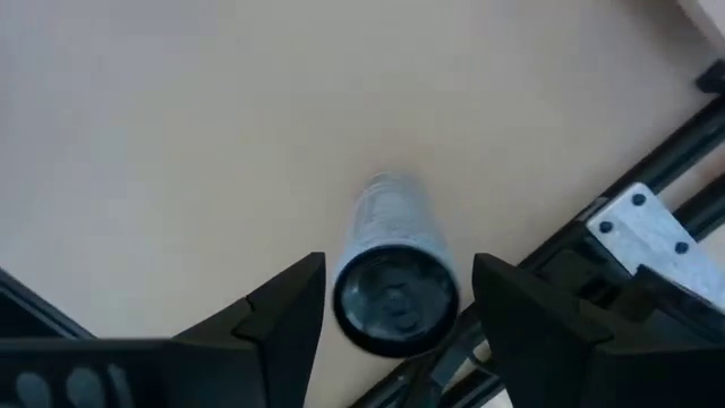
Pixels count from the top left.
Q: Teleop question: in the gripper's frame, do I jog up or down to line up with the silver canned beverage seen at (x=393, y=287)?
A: down
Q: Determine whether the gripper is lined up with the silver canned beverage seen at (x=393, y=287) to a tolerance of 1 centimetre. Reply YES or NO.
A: NO
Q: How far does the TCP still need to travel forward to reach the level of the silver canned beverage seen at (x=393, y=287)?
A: 2.7 centimetres
